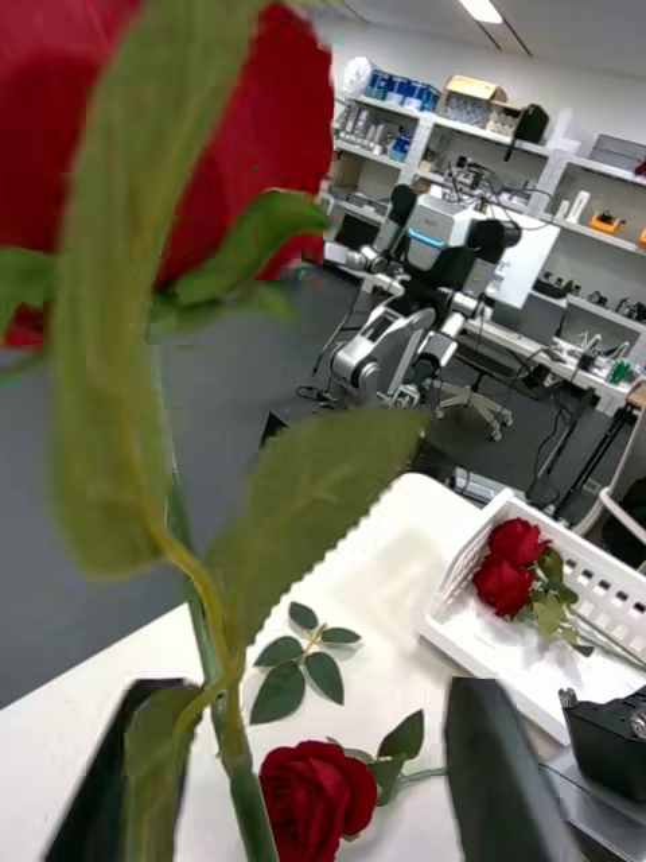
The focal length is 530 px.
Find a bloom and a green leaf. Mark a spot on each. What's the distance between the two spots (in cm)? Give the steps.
Bloom: pixel (518, 543), depth ≈ 71.7 cm
Green leaf: pixel (283, 690), depth ≈ 51.0 cm
Difference across the image ≈ 32.2 cm
Depth difference = 71.7 - 51.0 = 20.7 cm
Straight-line distance = √(difference across the image² + depth difference²) = √(32.2² + 20.7²) = 38.3 cm
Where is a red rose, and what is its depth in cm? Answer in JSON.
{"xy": [308, 800], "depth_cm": 37.9}
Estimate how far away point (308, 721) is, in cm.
49.7
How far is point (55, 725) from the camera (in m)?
0.423
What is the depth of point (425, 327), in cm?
210.6
